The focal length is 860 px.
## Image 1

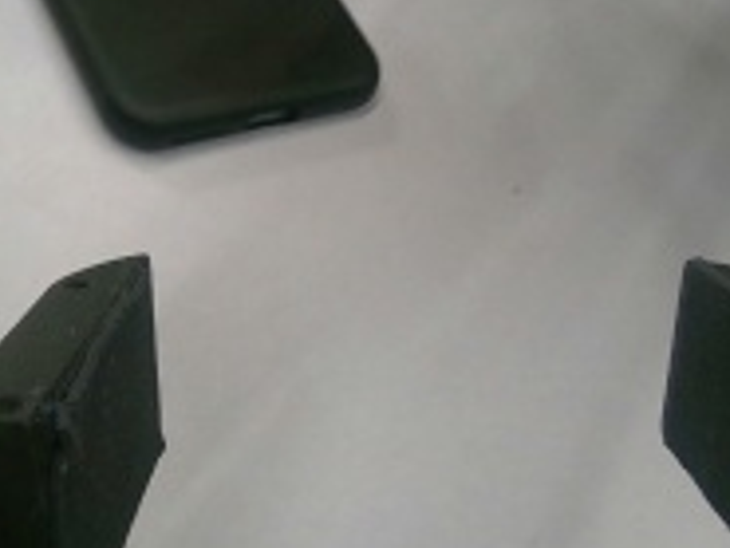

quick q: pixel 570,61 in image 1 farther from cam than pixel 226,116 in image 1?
yep
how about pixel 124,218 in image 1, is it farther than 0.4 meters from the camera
nope
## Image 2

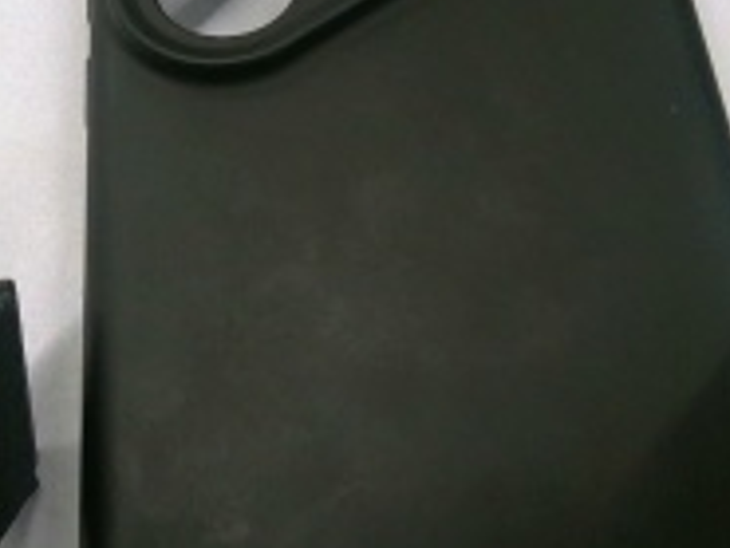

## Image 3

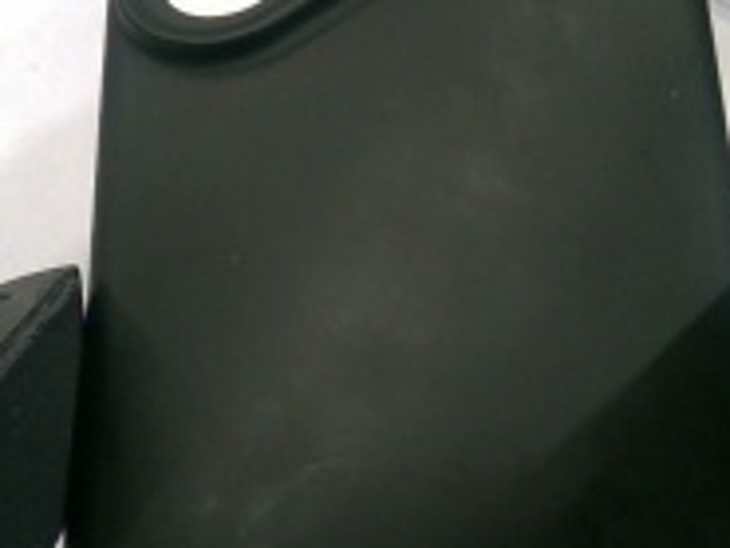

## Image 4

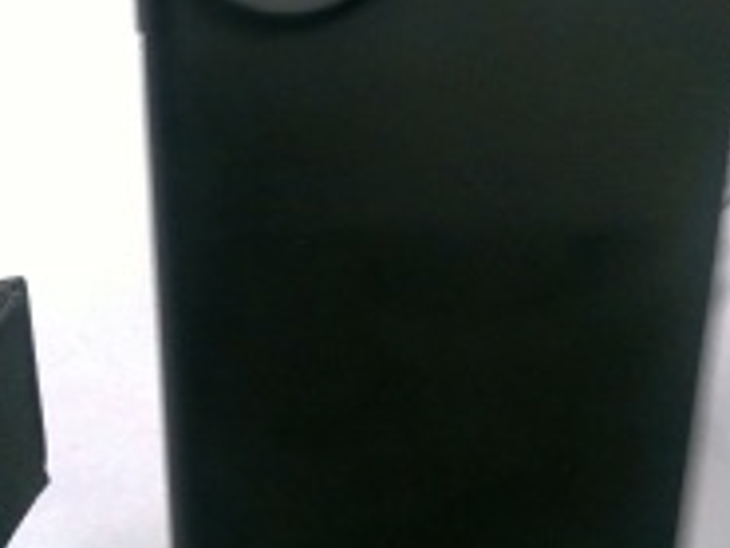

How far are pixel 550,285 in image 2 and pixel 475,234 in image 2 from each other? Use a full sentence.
The distance separating pixel 550,285 in image 2 and pixel 475,234 in image 2 is roughly 0.01 meters.
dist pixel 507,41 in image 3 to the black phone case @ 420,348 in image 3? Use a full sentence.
Going straight from pixel 507,41 in image 3 to the black phone case @ 420,348 in image 3 covers 0.04 meters.
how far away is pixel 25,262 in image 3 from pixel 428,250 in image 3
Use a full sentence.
Measured point to point, pixel 428,250 in image 3 and pixel 25,262 in image 3 are 0.12 meters apart.
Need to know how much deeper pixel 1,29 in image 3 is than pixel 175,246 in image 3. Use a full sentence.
Pixel 1,29 in image 3 is more remote from the camera than pixel 175,246 in image 3 by 0.12 meters.
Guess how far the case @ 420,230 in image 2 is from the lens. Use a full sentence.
The case @ 420,230 in image 2 lies at roughly 0.10 meters from the camera.
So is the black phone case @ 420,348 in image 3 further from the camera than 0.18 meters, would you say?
nope
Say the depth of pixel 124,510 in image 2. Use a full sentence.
Along the camera's viewing axis, pixel 124,510 in image 2 is 0.08 meters out.
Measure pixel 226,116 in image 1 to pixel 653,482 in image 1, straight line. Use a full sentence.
The distance separating pixel 226,116 in image 1 and pixel 653,482 in image 1 is roughly 0.14 meters.
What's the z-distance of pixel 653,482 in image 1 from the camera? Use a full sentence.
In camera coordinates, pixel 653,482 in image 1 has a depth of 0.21 meters.
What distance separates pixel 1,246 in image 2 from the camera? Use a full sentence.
From where the picture was taken, pixel 1,246 in image 2 is about 0.11 meters away.
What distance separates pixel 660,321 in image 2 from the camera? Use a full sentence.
From the lens, pixel 660,321 in image 2 is about 0.09 meters away.
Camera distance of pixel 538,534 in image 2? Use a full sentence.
Pixel 538,534 in image 2 is at a depth of 0.08 meters.
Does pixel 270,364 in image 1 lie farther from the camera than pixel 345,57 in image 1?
nope
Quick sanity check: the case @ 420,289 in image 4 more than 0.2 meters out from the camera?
nope
